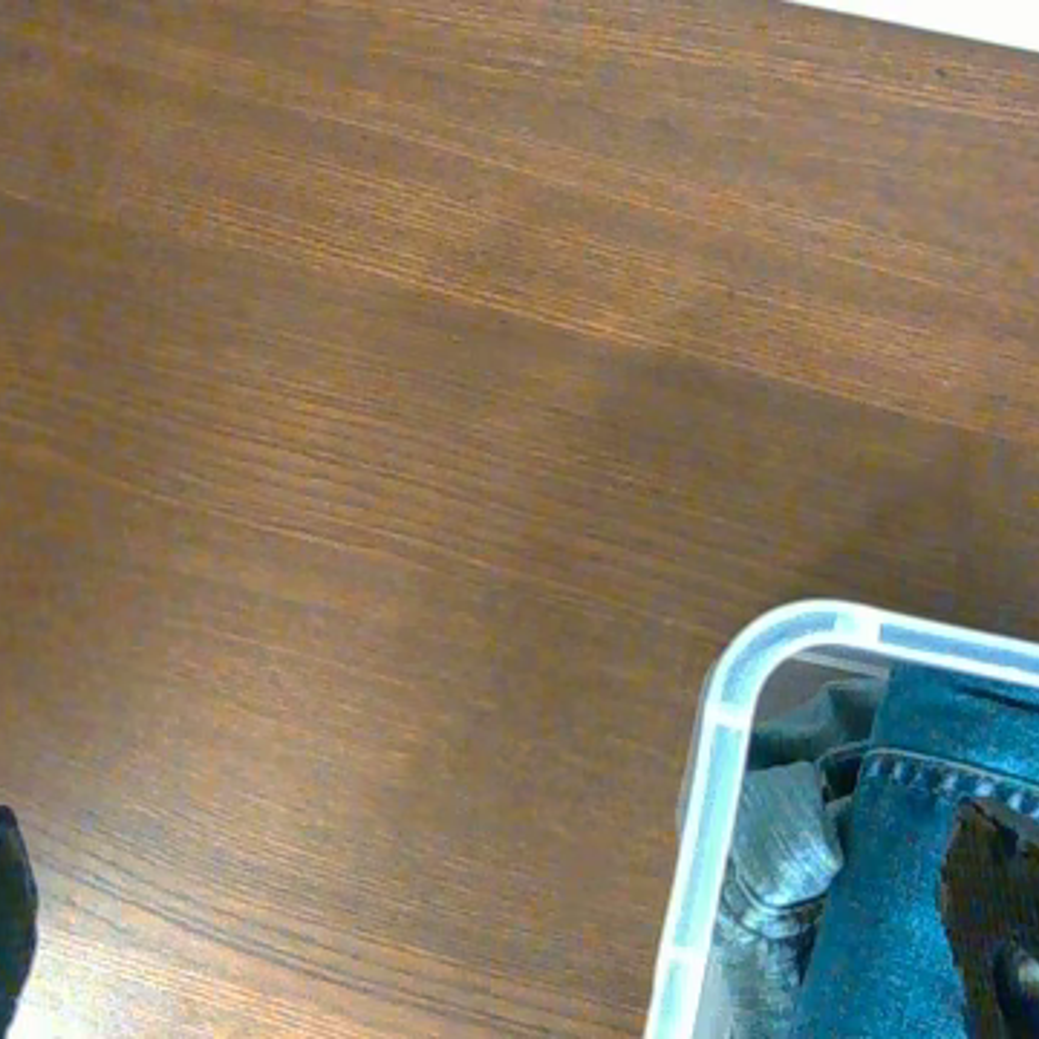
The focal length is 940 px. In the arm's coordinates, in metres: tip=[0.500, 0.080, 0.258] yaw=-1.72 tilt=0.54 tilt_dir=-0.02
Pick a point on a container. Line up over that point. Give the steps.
Container: pixel (821, 639)
Spot straight below the gripper: (542, 667)
Offset right in the image ≈ 0.069 m
Offset up in the image ≈ 0.017 m
Image right, in the arm's axes = (cos(yaw), sin(yaw)) = (cos(-1.72), sin(-1.72)) = (-0.149, -0.989)
Image up, in the arm's axes = (-sin(yaw), cos(yaw)) = (0.989, -0.149)
Move = offset right × image right + offset up × image up = 0.069 × (-0.149, -0.989) + 0.017 × (0.989, -0.149) = (0.007, -0.071) m
Goal = tip + move = (0.500, 0.080) + (0.007, -0.071) = (0.507, 0.009) m
Length of the move = √(0.007² + (-0.071)²) = 0.071 m
Lined up to begin with (within 0.02 m)? 0.071 ≥ 0.02, so no
